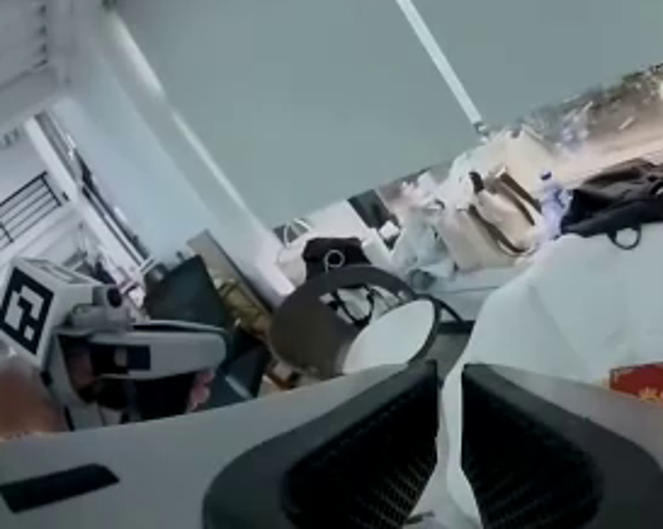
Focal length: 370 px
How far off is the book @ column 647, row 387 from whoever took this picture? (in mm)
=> 622 mm
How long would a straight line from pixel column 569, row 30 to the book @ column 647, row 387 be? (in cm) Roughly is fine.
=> 91 cm
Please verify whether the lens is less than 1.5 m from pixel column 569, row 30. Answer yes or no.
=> Yes
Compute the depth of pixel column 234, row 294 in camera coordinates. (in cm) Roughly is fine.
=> 259 cm
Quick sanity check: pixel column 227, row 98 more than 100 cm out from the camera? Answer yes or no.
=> Yes
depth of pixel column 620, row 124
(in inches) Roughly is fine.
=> 41 in
